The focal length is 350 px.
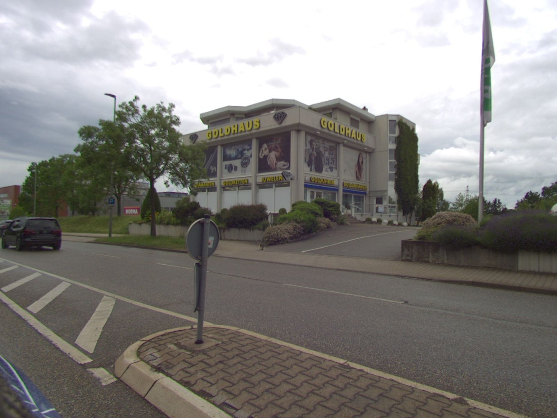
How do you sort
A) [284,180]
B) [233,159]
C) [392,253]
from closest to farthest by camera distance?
[392,253], [284,180], [233,159]

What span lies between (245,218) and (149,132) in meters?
8.43

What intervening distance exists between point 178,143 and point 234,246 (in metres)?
6.38

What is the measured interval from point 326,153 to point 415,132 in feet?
49.6

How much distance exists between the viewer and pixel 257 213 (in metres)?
25.0

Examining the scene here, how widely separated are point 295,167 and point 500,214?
20.1 metres

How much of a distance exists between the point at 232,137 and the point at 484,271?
28112 mm

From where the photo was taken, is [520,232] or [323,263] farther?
[323,263]

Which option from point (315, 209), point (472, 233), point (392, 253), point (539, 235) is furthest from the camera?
point (315, 209)

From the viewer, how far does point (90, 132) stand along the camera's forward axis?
20883 millimetres

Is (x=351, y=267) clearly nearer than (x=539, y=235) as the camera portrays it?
No

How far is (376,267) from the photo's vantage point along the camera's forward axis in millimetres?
10917

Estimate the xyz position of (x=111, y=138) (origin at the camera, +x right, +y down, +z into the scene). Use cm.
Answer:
(-902, -370, 1929)

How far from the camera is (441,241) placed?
10.8m

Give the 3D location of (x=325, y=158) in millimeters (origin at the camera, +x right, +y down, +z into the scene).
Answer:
(4513, -4668, 32736)

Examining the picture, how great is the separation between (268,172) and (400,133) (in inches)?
632

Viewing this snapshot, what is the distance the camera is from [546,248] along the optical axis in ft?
29.5

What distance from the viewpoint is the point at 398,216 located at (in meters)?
37.3

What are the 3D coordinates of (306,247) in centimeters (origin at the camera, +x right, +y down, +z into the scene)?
(138, 183, 1692)

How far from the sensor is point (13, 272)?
10081mm

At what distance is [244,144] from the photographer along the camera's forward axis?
34389 millimetres

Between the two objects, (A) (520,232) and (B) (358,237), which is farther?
(B) (358,237)

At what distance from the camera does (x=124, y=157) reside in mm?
19449
